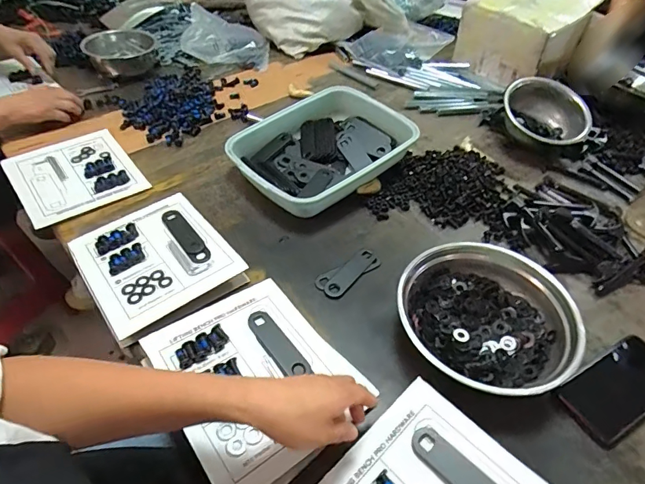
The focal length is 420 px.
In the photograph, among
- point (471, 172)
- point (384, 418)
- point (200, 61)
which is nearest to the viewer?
point (384, 418)

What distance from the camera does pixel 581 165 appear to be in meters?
0.862

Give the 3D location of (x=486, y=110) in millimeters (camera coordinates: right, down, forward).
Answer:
(391, -315, 1003)

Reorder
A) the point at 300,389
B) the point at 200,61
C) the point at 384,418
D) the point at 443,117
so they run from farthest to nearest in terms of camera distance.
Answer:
1. the point at 200,61
2. the point at 443,117
3. the point at 384,418
4. the point at 300,389

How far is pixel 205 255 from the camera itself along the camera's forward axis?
0.618 metres

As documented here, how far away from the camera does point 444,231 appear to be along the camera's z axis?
715mm

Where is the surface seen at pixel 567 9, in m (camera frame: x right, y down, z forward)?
(0.599, -0.569, 1.029)

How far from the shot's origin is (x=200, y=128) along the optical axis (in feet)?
2.934

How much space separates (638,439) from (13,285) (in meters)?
1.708

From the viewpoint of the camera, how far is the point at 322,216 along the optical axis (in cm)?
72.1

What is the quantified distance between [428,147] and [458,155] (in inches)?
3.29

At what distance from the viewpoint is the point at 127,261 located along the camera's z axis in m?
0.602

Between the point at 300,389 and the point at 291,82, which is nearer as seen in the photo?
the point at 300,389

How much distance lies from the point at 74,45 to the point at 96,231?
2.220 feet

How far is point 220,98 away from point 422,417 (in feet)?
2.719

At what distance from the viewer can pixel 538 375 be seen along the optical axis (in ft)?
1.649

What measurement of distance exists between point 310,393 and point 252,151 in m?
0.547

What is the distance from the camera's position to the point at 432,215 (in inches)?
28.95

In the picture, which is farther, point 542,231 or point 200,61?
point 200,61

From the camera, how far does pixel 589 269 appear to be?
64.2cm

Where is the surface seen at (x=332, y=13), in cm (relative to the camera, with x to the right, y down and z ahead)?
(2.9, -65.3, 120.0)

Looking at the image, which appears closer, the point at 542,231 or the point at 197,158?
the point at 542,231

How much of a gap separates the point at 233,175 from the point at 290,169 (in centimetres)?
10.7
